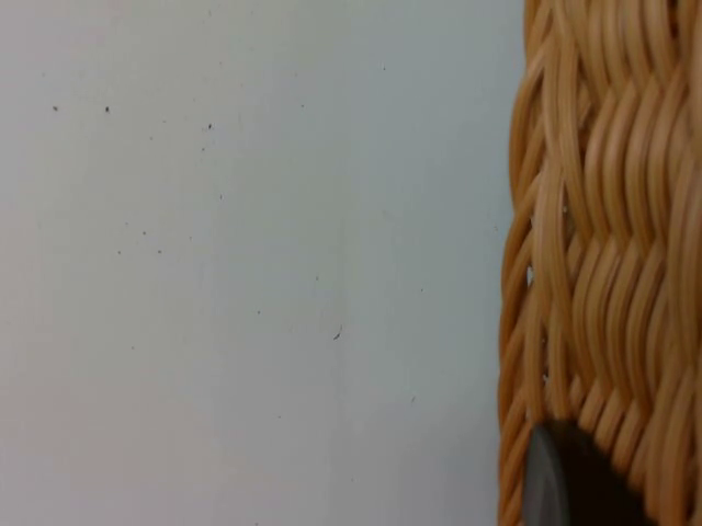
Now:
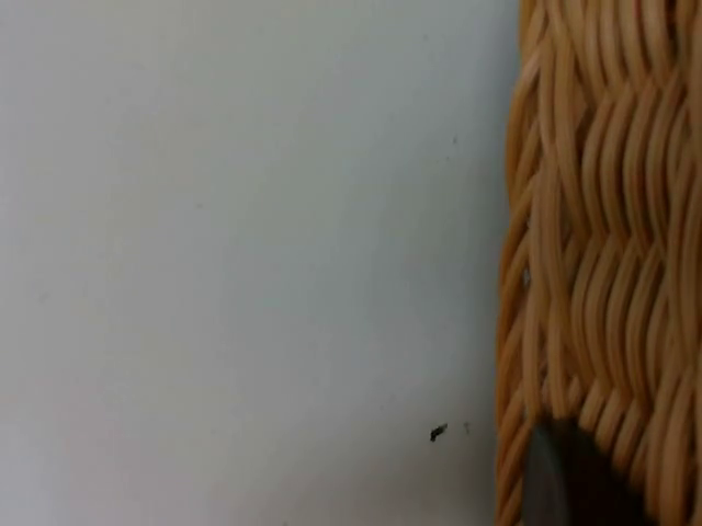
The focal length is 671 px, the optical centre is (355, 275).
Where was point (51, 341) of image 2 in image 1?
[304, 134]
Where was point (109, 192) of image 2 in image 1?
[341, 54]
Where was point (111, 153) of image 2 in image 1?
[344, 31]
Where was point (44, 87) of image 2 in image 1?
out of view
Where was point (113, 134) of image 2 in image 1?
[346, 20]
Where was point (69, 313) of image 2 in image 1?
[315, 120]
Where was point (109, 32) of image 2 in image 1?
out of view
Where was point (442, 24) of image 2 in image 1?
out of view
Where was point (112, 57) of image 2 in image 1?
out of view
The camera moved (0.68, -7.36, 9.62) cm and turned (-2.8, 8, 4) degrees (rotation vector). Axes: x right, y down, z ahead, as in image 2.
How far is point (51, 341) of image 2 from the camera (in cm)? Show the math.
Match in image 1: (304, 134)
Lens distortion: small
Corrected for the turn = (304, 134) rotated by (2.8, -8, -4) degrees = (196, 103)
Shift in y = 103 - 341 = -238 px
Pixels from centre = 103 - 275 = -172 px
Depth = (focal length · move down - pixels from centre · move ahead) / shift = (671 · (-7.36) - (-172) · 9.62) / (-238) = (-4938.56 - (-1654.64)) / (-238) = -3283.92 / (-238) = 13.8 cm
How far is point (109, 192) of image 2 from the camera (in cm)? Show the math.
Match in image 1: (341, 54)
Lens distortion: small
Corrected for the turn = (341, 54) rotated by (2.8, -8, -4) degrees = (228, 18)
Shift in y = 18 - 192 = -174 px
Pixels from centre = 18 - 275 = -257 px
Depth = (focal length · move down - pixels from centre · move ahead) / shift = (671 · (-7.36) - (-257) · 9.62) / (-174) = (-4938.56 - (-2472.34)) / (-174) = -2466.22 / (-174) = 14.2 cm
